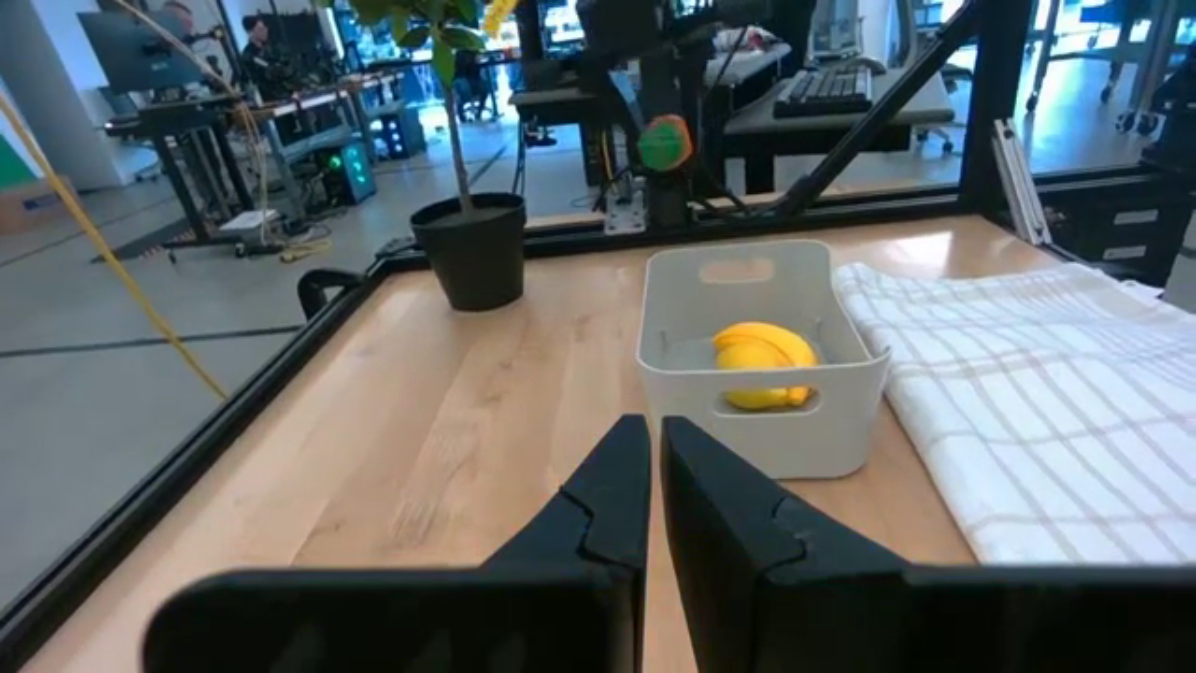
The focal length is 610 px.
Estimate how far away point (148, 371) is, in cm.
247.0
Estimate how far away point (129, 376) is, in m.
2.454
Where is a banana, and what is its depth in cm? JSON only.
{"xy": [791, 352], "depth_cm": 41.4}
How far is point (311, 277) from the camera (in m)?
0.704
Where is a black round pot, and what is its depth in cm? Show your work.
Position in the image: (471, 245)
Edges: (431, 261), (521, 245)
Apparent size = sqrt((521 - 431)**2 + (261 - 245)**2) = 91 px
Actual size ~ 9.2 cm
Depth = focal length * actual size / apparent size = 610 * 9.2 / 91 = 61.7 cm
